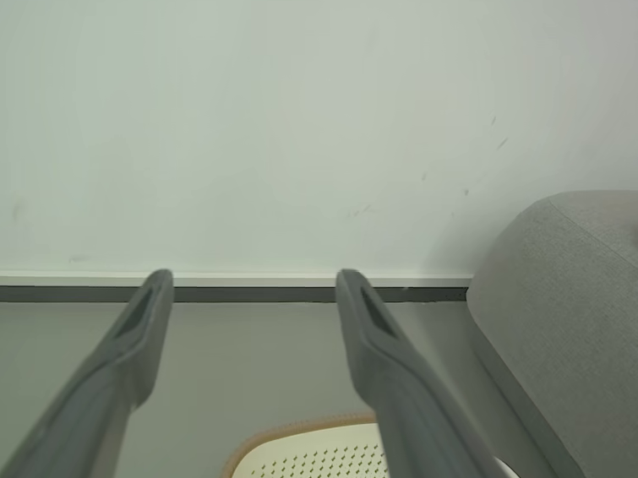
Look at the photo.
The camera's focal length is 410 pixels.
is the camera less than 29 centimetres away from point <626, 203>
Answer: No
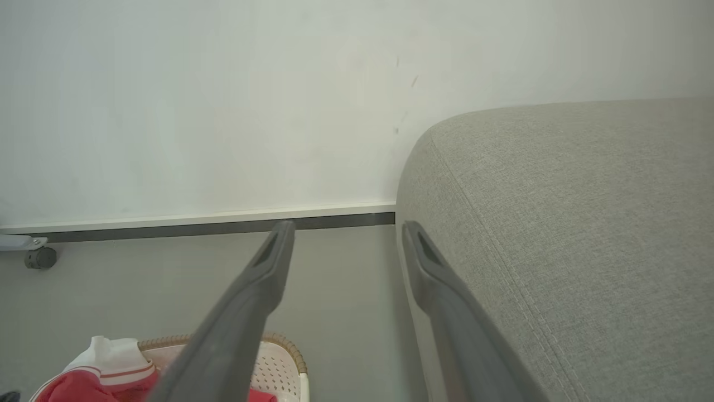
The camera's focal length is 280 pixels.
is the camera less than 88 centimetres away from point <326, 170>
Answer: Yes
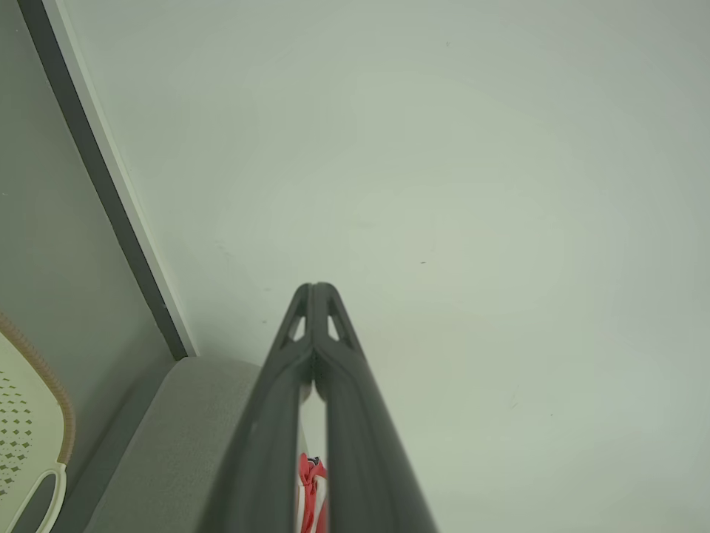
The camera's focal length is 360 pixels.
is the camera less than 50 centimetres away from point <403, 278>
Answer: No
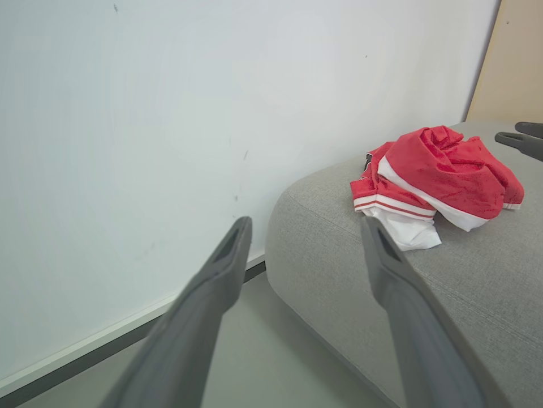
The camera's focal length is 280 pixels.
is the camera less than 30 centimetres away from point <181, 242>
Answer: No
